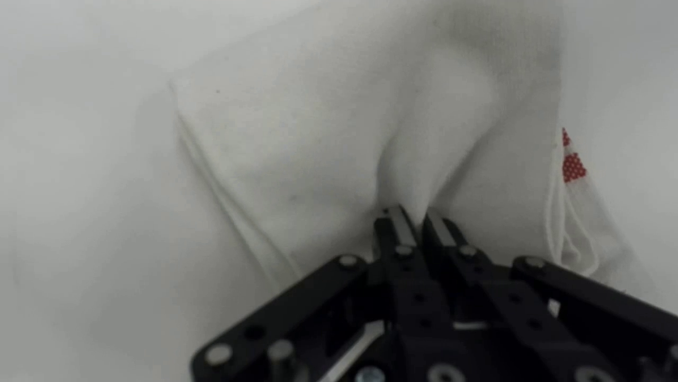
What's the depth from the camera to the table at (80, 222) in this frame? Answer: 18.2cm
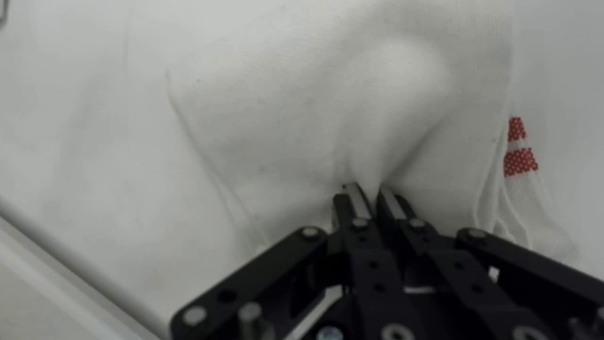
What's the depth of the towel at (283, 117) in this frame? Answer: 16.0cm
